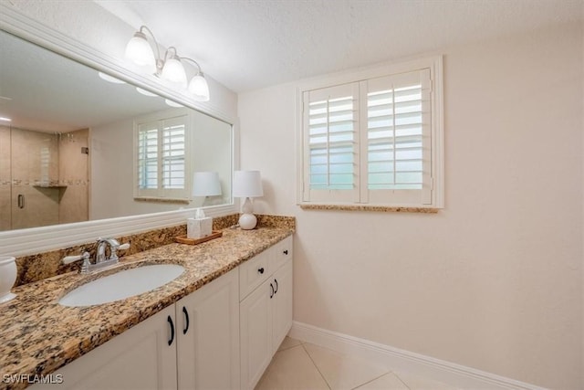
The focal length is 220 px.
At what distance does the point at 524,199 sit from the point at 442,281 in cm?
66

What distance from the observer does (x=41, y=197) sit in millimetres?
898

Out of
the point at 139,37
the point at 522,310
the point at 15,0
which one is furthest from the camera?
the point at 522,310

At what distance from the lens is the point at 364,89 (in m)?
1.56

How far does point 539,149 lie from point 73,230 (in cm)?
237

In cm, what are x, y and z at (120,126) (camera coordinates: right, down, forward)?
(-91, -36, 118)

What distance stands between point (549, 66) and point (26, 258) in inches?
102

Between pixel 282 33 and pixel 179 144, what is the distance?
935mm

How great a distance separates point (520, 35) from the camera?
49.3 inches

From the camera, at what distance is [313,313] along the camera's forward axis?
1.77m

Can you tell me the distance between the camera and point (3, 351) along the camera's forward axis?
0.48m

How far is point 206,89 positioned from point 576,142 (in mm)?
2120

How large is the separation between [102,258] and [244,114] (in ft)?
4.84

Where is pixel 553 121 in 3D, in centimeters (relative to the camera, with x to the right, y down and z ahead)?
(142, -40, 120)

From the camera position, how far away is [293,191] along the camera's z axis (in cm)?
182

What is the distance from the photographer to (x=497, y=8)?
3.59 feet

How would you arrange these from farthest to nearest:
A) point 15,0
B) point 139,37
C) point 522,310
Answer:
point 522,310, point 139,37, point 15,0

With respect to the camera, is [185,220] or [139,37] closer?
[139,37]

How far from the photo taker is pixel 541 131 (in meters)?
1.22

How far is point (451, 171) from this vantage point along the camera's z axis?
1390mm

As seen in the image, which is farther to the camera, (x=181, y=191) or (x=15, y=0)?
(x=181, y=191)

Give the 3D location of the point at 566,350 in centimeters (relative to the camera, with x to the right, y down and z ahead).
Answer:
(149, 84, 120)

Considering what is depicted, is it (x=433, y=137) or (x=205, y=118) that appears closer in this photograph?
(x=433, y=137)
